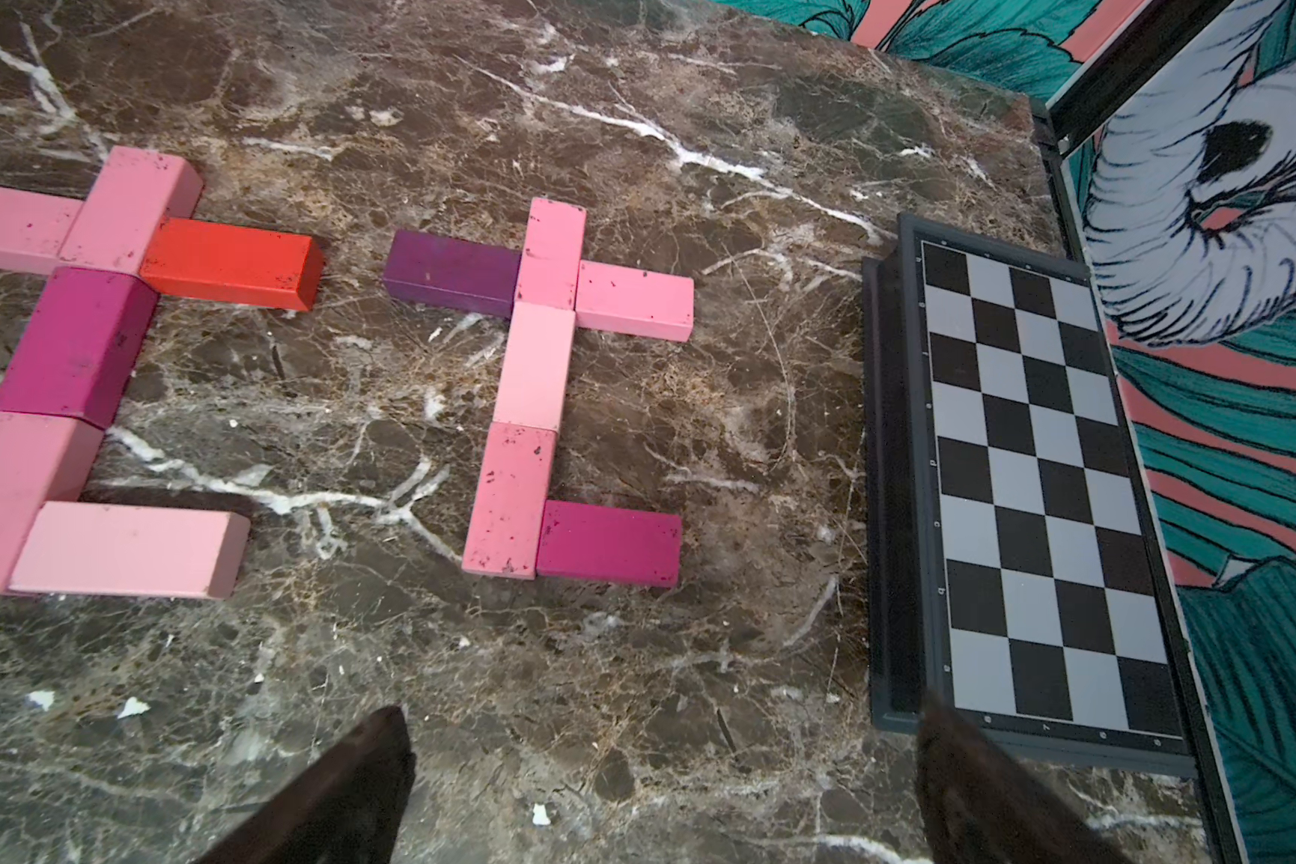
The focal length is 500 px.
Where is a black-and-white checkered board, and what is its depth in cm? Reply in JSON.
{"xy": [1058, 662], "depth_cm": 21.8}
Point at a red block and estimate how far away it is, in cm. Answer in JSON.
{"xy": [214, 263], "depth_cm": 21.9}
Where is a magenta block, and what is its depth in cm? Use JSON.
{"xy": [599, 543], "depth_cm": 21.6}
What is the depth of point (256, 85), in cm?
26.8
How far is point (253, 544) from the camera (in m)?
0.202
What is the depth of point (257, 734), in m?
0.183
